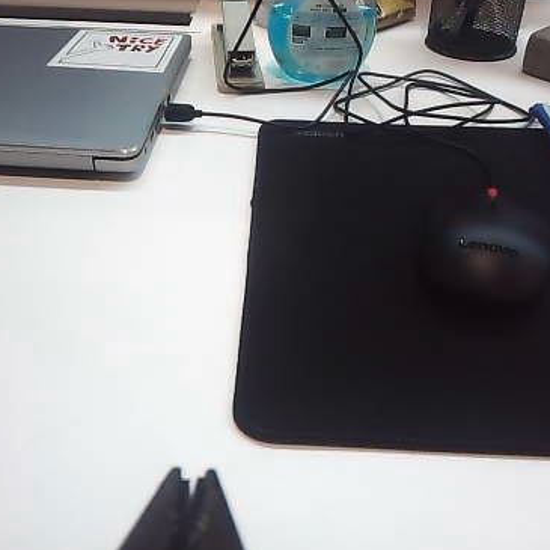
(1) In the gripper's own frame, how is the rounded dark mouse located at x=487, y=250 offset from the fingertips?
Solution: 11.2 centimetres to the right / 9.4 centimetres down / 20.9 centimetres forward.
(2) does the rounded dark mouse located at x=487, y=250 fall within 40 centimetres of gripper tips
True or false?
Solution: True.
